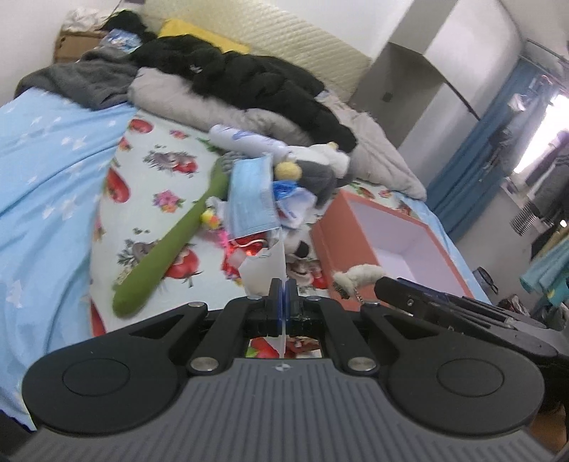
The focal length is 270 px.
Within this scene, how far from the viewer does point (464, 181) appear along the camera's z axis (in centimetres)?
219.5

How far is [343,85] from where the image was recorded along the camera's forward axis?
2003mm

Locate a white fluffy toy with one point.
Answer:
[356, 275]

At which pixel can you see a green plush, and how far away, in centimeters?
(171,245), 35.6 centimeters

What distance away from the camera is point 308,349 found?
1.137ft

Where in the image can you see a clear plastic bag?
(267,263)

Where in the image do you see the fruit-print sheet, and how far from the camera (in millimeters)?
[149, 178], 462 millimeters

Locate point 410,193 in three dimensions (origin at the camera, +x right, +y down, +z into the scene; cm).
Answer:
(58.6, -14.0, 113.4)

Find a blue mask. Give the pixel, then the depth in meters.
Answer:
[249,199], 0.448 meters

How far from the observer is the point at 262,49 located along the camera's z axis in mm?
1672

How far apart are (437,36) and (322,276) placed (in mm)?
1996

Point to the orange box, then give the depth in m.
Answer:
[338, 227], 0.496 m

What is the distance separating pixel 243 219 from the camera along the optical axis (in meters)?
0.442

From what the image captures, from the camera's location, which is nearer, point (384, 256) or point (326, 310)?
point (326, 310)

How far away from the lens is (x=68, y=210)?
12.19 inches

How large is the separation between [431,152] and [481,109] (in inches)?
29.96

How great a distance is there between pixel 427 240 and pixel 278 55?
1764 millimetres

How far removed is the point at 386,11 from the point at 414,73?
639 millimetres

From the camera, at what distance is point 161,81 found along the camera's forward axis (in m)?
0.673

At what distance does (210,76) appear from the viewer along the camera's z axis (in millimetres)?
678

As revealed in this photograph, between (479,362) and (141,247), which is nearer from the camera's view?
(479,362)

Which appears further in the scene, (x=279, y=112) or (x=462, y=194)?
(x=462, y=194)

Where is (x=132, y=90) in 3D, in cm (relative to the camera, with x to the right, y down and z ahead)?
(-43.2, -38.1, 60.3)
